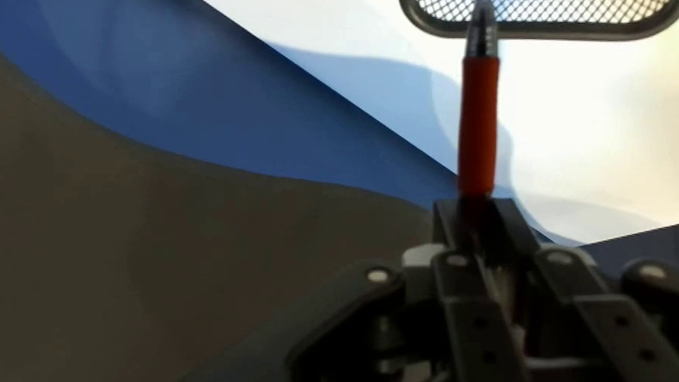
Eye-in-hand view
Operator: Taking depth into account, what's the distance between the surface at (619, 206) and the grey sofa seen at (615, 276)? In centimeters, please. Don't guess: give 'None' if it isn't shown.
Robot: None
Operator: Is the camera more than 20 cm away from the surface at (426, 73)?
Robot: Yep.
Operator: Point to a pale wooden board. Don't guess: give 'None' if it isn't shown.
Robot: None
